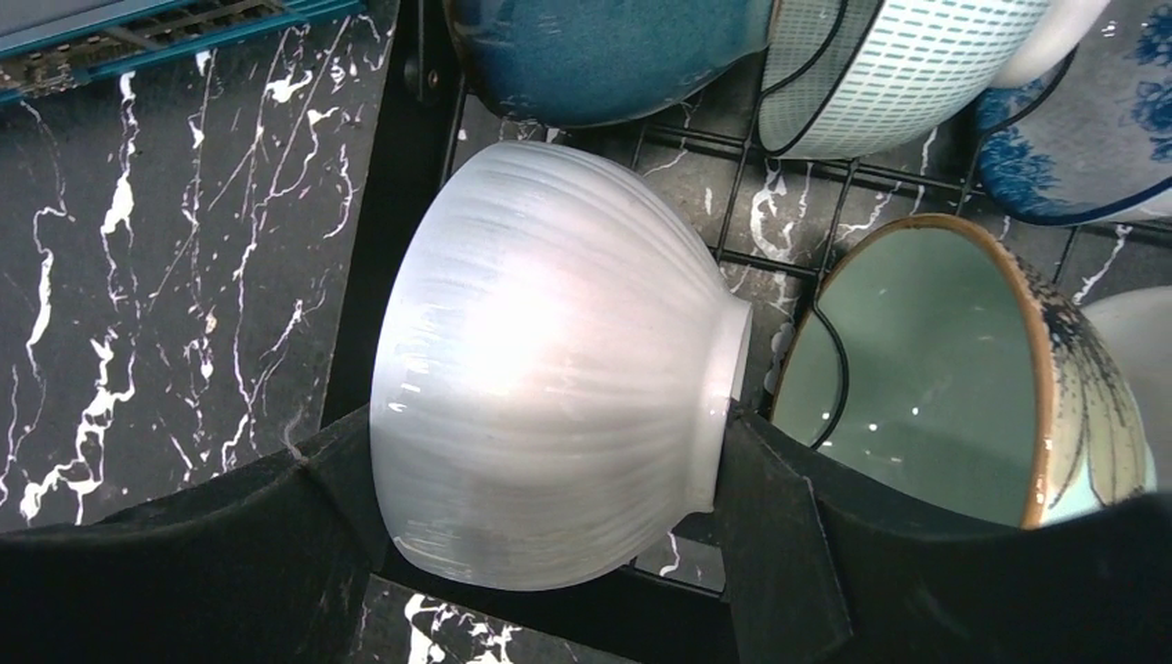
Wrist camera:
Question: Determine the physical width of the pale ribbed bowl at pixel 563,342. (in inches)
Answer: 2.7

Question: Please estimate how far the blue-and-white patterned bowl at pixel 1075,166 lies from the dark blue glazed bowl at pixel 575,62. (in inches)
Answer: 5.7

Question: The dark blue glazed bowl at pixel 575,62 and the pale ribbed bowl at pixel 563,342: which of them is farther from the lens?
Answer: dark blue glazed bowl

